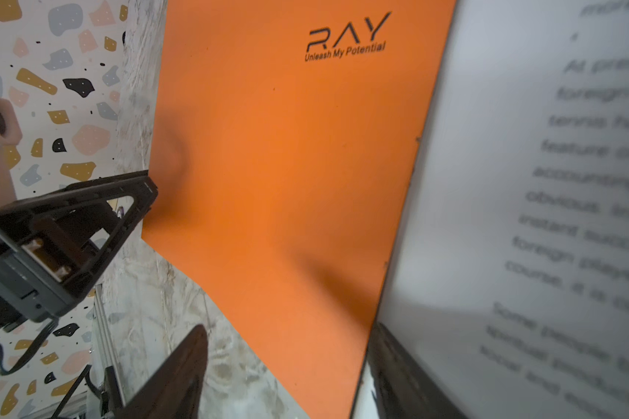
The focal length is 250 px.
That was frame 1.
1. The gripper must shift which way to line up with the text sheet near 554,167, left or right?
right
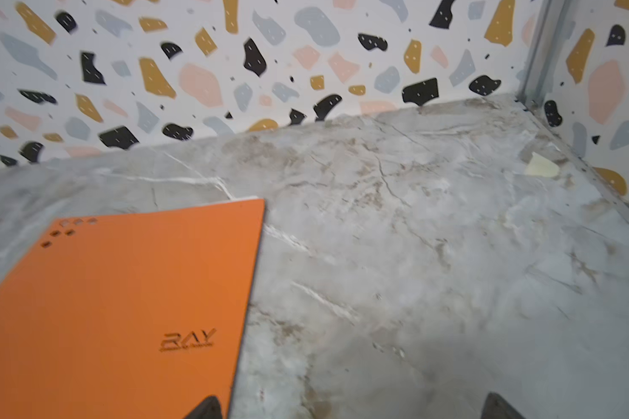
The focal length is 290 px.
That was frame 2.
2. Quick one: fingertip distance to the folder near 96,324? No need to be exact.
approx. 26 cm
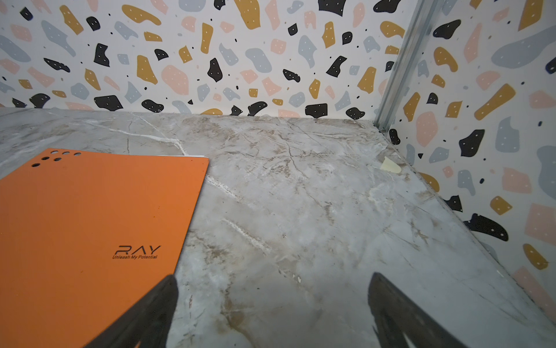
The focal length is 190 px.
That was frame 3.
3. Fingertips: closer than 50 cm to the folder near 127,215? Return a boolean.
true
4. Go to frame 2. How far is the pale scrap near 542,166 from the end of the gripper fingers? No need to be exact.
approx. 32 cm
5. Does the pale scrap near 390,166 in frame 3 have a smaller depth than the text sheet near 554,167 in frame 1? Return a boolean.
false
